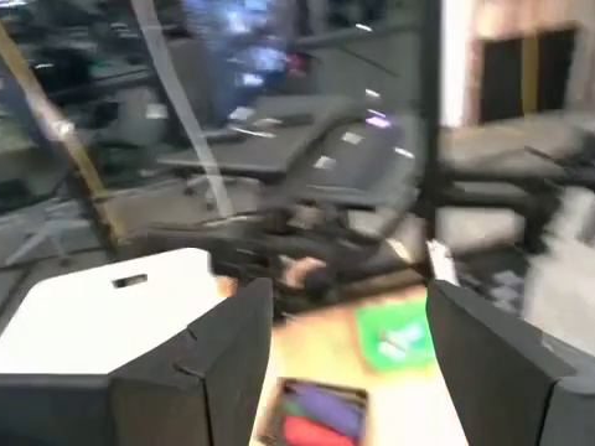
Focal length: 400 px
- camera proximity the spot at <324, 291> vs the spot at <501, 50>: spot at <324, 291>
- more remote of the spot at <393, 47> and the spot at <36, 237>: spot at <393, 47>
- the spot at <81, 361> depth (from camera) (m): 0.83
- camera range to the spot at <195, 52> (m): 2.46
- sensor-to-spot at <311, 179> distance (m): 1.17
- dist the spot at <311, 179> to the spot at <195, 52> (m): 1.71
